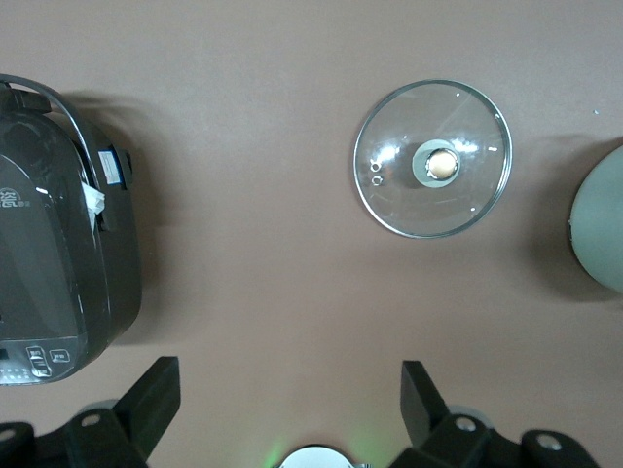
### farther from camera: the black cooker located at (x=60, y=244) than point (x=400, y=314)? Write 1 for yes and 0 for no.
0

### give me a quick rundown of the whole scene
A plain beige surface has a dark rice cooker at the left, a round glass lid with a knob toward the upper right, and a pale green rounded object partly out of frame at the right. Two black gripper fingers reach in from the bottom edge, with a white rounded object and a faint green glow between them.

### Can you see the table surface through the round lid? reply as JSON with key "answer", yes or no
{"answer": "yes"}

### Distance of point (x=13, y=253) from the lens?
42.8 cm

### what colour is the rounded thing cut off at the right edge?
It is a pale teal green.

